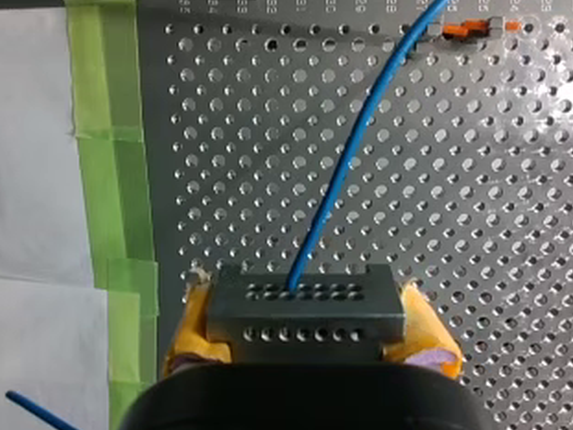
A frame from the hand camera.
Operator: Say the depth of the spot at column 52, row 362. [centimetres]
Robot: approx. 47.1 centimetres
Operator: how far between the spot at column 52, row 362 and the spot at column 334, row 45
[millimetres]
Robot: approx. 345 millimetres
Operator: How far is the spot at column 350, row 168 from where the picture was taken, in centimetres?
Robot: approx. 40.1 centimetres
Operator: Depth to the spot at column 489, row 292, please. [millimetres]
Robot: approx. 414 millimetres
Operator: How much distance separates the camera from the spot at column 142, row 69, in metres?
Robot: approx. 0.399 metres
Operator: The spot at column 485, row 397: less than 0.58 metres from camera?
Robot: yes
